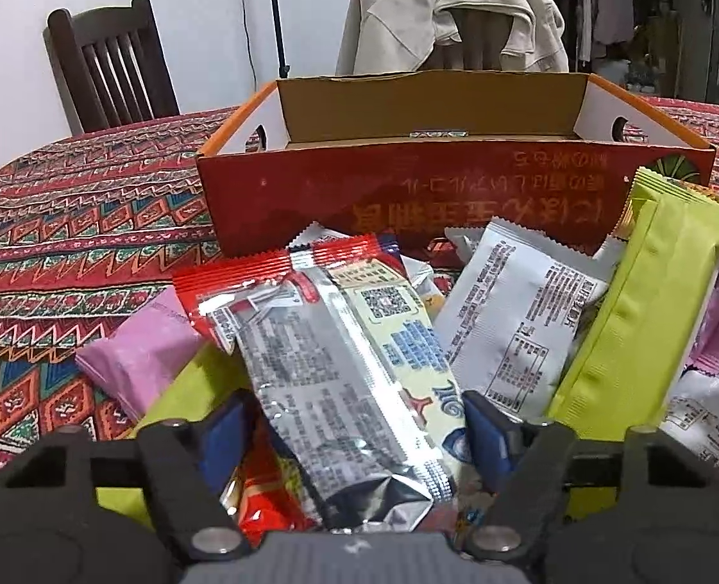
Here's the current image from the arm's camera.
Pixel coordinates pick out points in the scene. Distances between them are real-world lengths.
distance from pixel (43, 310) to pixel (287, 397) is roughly 0.229 metres
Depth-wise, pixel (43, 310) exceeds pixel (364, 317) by 0.101 metres.
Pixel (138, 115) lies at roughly 0.938 metres from the camera.
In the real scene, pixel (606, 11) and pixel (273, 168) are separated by 3.374 metres, point to point.
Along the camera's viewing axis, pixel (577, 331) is 0.179 metres out.
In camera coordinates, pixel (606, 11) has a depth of 2.518 metres.
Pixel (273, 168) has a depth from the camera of 0.258 metres.
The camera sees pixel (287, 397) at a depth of 0.135 metres.
